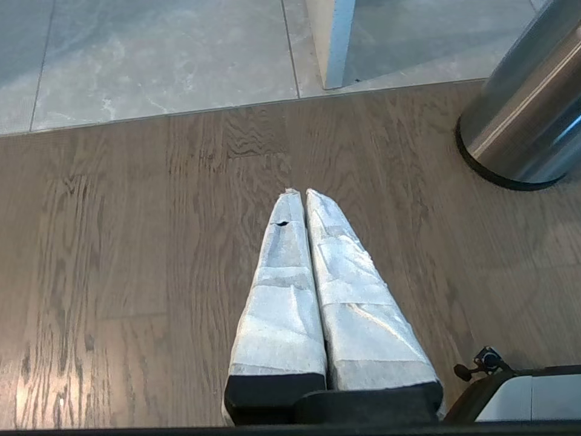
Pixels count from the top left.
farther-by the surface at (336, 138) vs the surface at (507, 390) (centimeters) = 43.5
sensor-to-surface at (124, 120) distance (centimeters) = 86.2
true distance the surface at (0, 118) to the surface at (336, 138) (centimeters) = 76.2
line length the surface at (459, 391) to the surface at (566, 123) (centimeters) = 44.1
